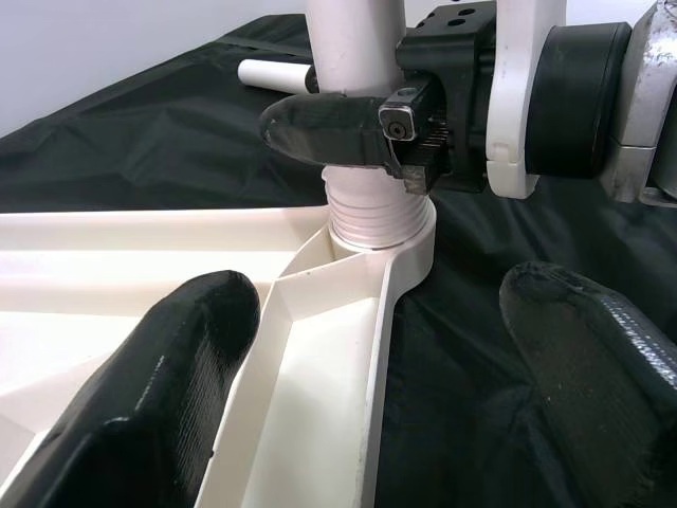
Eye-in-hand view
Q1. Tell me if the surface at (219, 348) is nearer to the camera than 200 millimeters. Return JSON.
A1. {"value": true}

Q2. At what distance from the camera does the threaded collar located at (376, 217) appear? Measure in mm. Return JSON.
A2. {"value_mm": 193}

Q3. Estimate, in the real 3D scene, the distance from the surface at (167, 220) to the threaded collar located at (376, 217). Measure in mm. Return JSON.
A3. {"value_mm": 124}

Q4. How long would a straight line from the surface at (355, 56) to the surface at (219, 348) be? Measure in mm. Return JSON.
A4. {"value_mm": 116}

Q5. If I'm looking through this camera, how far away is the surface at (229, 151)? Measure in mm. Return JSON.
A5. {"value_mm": 344}

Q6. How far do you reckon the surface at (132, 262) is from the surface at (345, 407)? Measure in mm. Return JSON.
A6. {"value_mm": 156}

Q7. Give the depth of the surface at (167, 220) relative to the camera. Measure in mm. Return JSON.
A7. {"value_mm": 245}

